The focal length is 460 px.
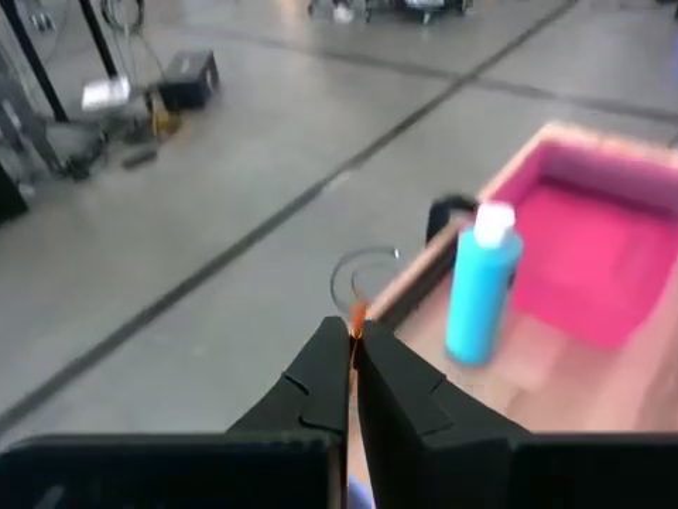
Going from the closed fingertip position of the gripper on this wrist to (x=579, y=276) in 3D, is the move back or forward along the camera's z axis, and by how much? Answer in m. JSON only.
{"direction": "forward", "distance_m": 0.417}

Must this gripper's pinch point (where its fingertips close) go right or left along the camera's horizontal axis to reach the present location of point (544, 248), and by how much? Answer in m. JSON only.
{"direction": "right", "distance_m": 0.242}

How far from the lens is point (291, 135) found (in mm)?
2600

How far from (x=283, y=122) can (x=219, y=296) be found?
4.522 feet

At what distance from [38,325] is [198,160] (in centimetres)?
119.4

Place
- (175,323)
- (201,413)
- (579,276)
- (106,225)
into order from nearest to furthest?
(579,276)
(201,413)
(175,323)
(106,225)

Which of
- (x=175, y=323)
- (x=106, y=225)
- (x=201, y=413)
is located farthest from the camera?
(x=106, y=225)

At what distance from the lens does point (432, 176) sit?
2177 millimetres

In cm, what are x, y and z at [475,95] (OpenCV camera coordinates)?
(79.2, -93.1, 274.1)

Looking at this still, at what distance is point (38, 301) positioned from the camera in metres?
1.763

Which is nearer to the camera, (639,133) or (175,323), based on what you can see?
(175,323)

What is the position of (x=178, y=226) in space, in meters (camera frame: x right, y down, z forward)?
(-0.740, -0.127, 2.059)

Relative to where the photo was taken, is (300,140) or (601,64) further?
(601,64)

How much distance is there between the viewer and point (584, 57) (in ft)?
9.809

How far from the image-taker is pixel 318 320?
1.588 metres

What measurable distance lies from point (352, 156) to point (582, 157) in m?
1.819

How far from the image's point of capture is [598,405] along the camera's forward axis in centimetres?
41.3

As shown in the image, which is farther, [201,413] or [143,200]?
[143,200]

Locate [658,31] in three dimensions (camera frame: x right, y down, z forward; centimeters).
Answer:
(211.7, -147.8, 317.9)

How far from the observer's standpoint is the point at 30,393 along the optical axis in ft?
4.753

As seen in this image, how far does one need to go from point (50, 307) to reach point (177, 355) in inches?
25.64

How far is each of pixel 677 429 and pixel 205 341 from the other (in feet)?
4.558

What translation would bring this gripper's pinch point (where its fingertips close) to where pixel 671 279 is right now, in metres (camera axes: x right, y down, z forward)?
(0.356, 0.007, 0.406)

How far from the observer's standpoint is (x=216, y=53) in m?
3.699

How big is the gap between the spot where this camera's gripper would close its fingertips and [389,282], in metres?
1.597

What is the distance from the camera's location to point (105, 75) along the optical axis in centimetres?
328.7

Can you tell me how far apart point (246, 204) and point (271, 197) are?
12.5 cm
